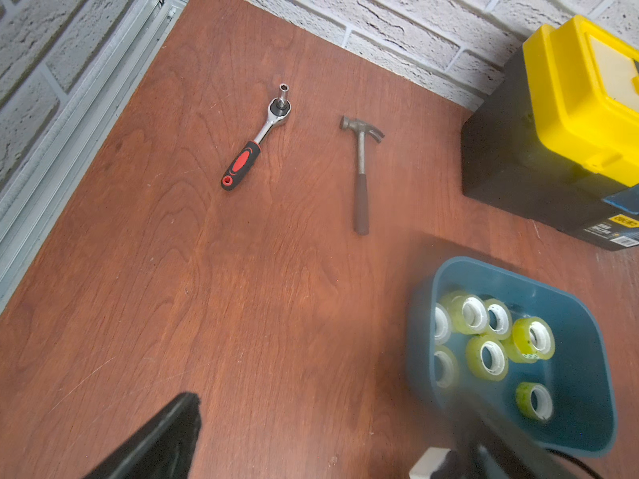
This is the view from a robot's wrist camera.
Find the distance between the box at pixel (501, 274) and the camera. Measure in centimetres. Return JSON.
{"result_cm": 31.6}
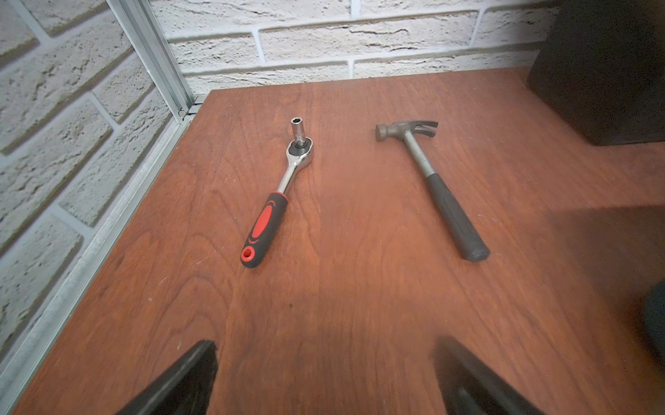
Find the distance between the ratchet wrench at pixel (277, 194) and the camera. Measure in centimetres. Return JSON.
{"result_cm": 21.5}
